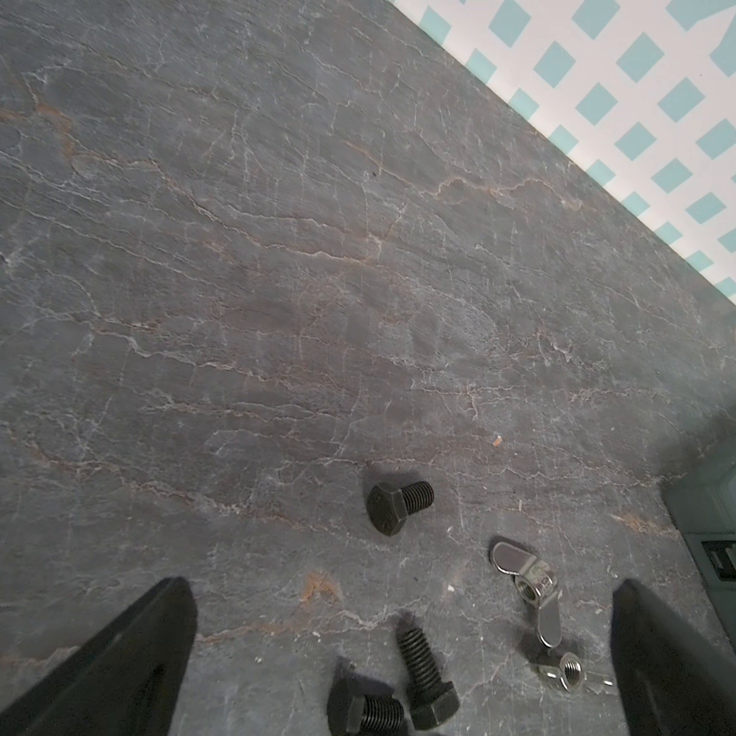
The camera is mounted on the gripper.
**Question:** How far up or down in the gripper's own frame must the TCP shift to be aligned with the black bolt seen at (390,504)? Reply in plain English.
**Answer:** The gripper's vertical error to the black bolt seen at (390,504), expressed in its own frame, is 6.2 centimeters down.

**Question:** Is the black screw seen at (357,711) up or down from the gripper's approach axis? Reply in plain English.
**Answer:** To aim directly at the black screw seen at (357,711), the end effector must shift, in its own frame, down.

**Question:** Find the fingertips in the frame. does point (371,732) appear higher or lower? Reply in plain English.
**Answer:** In the frame, point (371,732) appears lower than the fingertips.

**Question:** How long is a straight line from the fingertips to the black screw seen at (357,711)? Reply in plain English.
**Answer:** The Euclidean distance from the gripper fingertips to the black screw seen at (357,711) is 11.4 centimeters.

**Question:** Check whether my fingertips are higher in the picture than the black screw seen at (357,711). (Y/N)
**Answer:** Y.

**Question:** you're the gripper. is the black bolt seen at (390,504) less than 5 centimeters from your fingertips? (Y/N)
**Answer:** N

